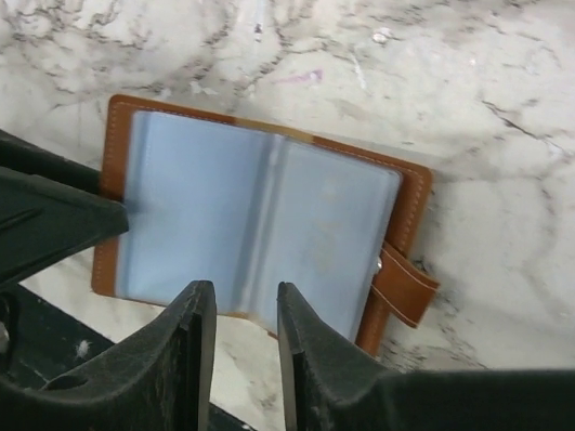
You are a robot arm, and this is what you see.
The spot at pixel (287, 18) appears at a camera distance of 221 mm.
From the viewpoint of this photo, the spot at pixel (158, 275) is 231 mm away.
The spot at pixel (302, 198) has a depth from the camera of 217 mm.
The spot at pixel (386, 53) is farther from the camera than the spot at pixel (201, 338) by 87 mm.
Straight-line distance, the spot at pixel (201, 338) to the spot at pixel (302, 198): 111 mm.
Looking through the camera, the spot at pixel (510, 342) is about 195 mm away.
